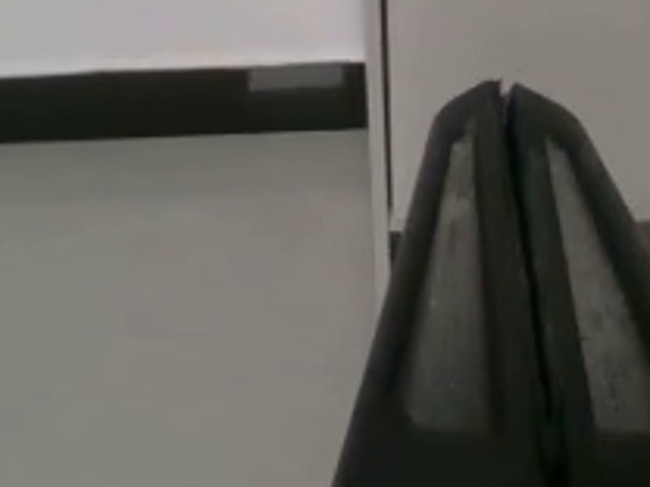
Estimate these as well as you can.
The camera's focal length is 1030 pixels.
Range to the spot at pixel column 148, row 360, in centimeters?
About 80.5 centimeters

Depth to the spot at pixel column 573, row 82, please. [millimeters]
About 586 millimeters

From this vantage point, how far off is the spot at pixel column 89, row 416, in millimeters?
About 776 millimeters

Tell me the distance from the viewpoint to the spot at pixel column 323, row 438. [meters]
About 0.745 meters

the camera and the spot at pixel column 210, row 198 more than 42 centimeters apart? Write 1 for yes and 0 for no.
1

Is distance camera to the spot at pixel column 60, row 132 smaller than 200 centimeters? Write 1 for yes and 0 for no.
1

